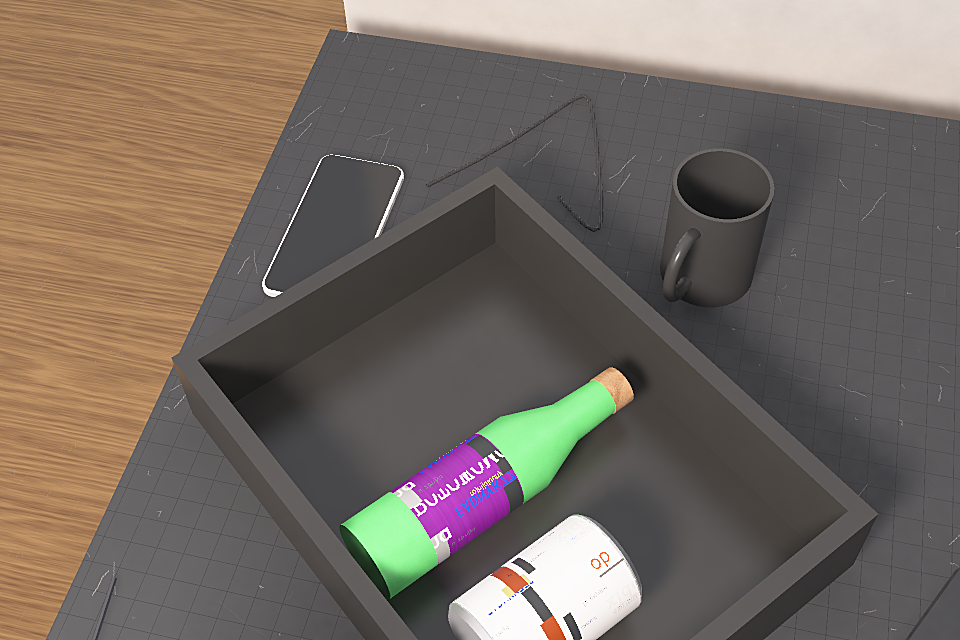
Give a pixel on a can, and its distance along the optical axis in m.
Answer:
(553, 589), 0.788 m

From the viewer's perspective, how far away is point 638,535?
0.890 m

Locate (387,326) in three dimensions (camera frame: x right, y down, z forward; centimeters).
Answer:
(-7.4, 0.5, 100.5)

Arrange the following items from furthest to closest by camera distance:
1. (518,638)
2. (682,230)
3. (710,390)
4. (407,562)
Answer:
(682,230)
(710,390)
(407,562)
(518,638)

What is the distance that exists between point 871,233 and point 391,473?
1.498 feet

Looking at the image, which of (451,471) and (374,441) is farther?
(374,441)

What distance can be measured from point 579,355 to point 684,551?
18.2 centimetres

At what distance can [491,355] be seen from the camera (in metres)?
0.986

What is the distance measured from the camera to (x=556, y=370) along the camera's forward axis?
3.201 ft

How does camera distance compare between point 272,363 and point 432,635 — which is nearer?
point 432,635

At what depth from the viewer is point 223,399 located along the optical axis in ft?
2.887

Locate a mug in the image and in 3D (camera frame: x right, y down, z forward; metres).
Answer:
(711,241), at (0.175, -0.059, 0.949)

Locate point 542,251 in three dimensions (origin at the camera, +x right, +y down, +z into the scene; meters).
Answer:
(0.049, -0.054, 0.990)

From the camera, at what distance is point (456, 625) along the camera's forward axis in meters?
0.809

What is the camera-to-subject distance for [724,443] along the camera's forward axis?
909mm

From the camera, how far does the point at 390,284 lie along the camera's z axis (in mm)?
995

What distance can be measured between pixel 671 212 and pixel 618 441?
0.182 m

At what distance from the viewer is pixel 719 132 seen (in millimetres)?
1131

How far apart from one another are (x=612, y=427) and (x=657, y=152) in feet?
0.967
